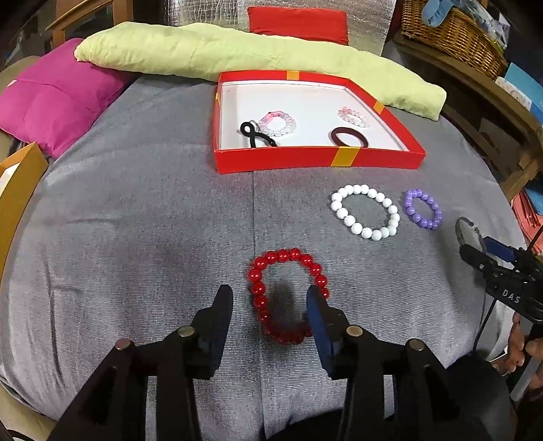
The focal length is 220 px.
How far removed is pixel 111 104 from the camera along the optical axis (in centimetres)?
30.7

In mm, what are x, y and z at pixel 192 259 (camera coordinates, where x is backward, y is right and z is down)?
(-151, -58, 29)

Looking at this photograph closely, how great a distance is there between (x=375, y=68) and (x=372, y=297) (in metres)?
0.520

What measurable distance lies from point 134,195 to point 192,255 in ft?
0.317

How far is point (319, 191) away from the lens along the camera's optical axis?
0.202 meters

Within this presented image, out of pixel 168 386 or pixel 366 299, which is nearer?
pixel 168 386

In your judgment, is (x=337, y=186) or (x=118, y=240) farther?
(x=337, y=186)

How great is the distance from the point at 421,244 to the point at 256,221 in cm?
16.2

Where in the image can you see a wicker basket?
[451,32]

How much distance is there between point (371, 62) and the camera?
0.388m

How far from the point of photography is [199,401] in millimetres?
99

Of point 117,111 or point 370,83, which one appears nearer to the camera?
point 117,111

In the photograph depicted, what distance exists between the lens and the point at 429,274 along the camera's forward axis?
0.157m

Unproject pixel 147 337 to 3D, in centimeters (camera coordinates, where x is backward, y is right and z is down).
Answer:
(-11.6, -8.6, 8.0)

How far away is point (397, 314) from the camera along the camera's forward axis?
0.137 meters

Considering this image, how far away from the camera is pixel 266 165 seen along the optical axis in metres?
0.210

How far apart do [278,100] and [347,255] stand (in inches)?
10.70

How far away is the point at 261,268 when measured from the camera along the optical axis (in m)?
0.148
